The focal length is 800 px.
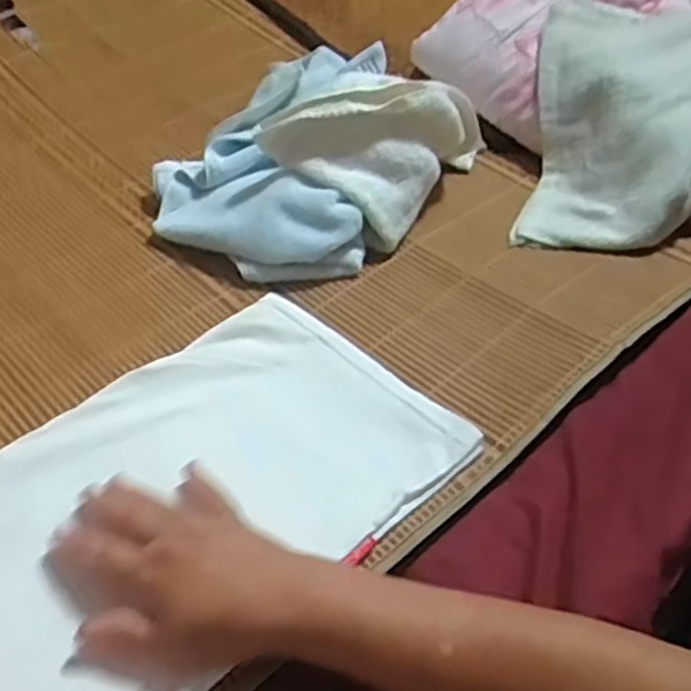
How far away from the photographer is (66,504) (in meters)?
0.529

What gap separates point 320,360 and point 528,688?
12.81 inches

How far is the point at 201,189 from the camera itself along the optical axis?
778 mm

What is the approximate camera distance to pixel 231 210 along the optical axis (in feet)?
2.420

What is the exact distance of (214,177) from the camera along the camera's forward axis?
77.1 cm

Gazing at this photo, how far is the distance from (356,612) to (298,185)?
418mm

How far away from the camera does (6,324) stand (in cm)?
68.2

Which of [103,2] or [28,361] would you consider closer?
[28,361]

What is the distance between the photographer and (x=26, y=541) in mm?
512

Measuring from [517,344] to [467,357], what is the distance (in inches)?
1.64

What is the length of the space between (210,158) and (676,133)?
0.441 metres

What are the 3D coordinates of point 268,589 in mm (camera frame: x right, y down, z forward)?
(-42, 134, 438)

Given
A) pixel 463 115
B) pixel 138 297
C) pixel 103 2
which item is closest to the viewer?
pixel 138 297

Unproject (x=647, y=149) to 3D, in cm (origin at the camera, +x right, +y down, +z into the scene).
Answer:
(28.6, -18.5, 75.6)

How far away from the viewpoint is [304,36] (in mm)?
1032

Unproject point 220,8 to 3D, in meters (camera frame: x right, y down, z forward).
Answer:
(-0.168, -0.454, 1.082)

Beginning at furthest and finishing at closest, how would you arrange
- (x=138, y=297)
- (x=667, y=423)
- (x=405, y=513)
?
(x=138, y=297)
(x=667, y=423)
(x=405, y=513)

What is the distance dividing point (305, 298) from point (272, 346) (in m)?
0.069

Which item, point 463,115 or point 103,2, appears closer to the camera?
point 463,115

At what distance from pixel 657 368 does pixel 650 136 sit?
9.78 inches

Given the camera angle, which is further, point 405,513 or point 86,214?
point 86,214

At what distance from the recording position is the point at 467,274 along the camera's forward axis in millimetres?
720

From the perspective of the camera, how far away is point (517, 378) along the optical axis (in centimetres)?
61.8
